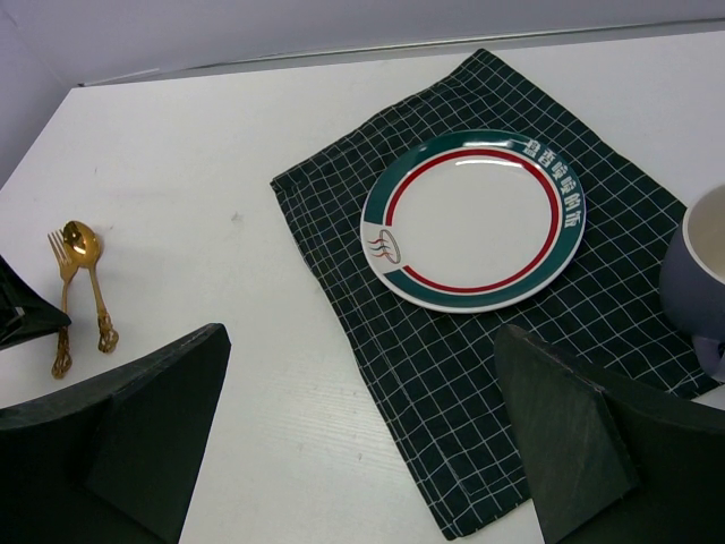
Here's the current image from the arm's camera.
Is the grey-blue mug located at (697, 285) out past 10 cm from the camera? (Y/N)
Y

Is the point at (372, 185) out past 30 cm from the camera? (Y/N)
Y

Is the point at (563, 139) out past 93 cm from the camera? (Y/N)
N

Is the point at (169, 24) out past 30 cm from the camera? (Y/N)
Y

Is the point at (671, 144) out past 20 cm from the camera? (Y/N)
Y

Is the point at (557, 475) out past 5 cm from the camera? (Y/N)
Y

